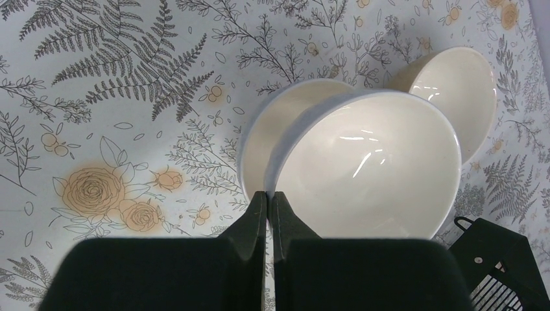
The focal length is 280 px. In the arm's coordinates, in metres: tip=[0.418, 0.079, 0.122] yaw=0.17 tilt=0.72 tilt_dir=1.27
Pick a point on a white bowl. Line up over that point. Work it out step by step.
White bowl: pixel (449, 78)
Going straight down, the gripper lands at: (227, 151)
Error right in the image ≈ 0.208 m
Error up in the image ≈ 0.066 m
Image right, in the arm's axes = (cos(yaw), sin(yaw)) = (cos(0.17), sin(0.17)) = (0.986, 0.169)
Image up, in the arm's axes = (-sin(yaw), cos(yaw)) = (-0.169, 0.986)
Move = error right × image right + error up × image up = 0.208 × (0.986, 0.169) + 0.066 × (-0.169, 0.986) = (0.194, 0.100) m
New position = tip + move = (0.418, 0.079) + (0.194, 0.100) = (0.612, 0.179) m
Length of the move = √(0.194² + 0.100²) = 0.218 m
Lined up before the move (within 0.02 m)? 0.218 ≥ 0.02, so no
